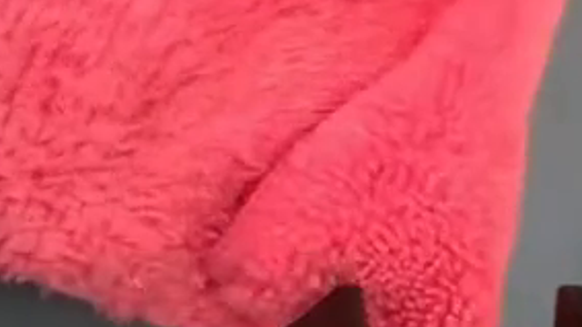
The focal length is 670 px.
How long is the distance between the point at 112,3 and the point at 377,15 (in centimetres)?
5.6

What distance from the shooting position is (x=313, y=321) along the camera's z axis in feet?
0.29

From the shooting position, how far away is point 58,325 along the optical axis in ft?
0.36

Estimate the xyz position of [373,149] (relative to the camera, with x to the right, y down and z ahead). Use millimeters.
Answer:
(16, -3, 127)

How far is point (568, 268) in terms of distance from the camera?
217 mm

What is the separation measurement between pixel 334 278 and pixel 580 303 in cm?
4.2

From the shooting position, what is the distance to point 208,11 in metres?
0.12

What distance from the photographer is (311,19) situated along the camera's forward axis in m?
0.14

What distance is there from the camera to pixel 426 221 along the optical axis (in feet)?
0.41

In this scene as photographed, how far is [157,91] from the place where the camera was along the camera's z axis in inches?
4.61

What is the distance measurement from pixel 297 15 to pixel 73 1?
0.139ft

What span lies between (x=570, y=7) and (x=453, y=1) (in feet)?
0.24

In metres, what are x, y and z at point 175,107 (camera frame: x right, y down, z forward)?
(-0.019, -0.009, 0.119)

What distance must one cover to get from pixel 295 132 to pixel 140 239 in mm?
36

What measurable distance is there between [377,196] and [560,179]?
0.11 metres

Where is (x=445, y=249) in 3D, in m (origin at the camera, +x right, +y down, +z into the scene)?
(0.029, 0.016, 0.123)

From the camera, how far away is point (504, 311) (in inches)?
7.53

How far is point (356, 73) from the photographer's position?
138 mm
